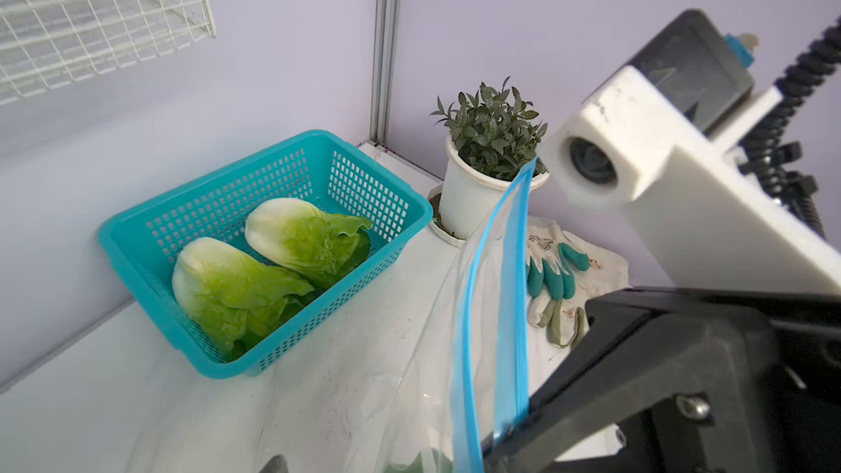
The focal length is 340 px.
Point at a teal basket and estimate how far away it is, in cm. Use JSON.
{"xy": [313, 168], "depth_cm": 58.4}
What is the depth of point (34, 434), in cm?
35.7
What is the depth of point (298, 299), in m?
0.428
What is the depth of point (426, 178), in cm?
70.0
